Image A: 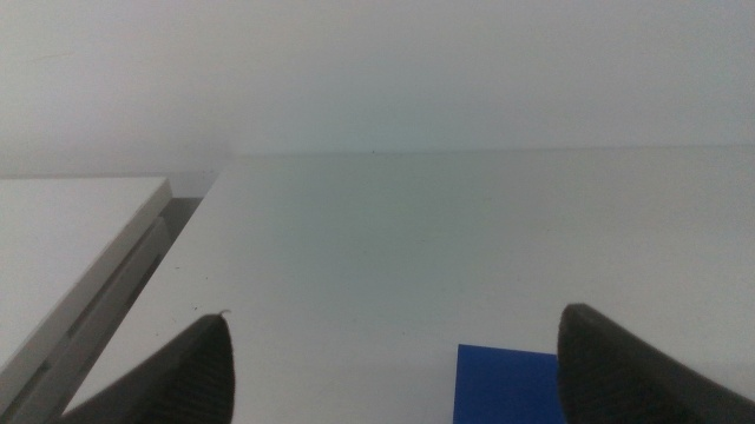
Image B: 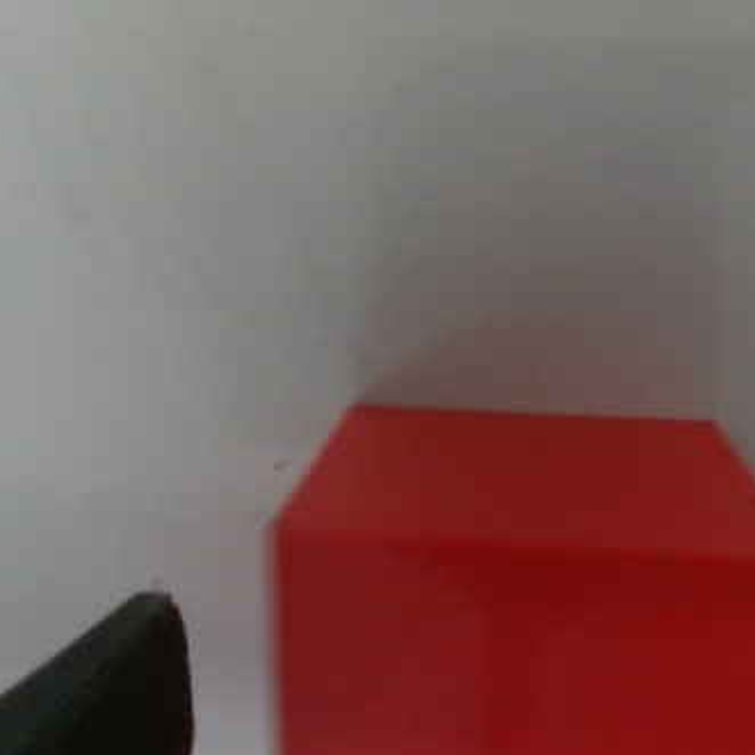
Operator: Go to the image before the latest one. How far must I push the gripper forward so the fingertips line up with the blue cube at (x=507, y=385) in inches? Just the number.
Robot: 4.6
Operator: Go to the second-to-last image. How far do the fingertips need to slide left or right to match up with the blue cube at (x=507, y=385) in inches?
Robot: right: 2.4
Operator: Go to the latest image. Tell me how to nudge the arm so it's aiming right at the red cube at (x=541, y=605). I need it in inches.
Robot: right: 0.1 and up: 0.6
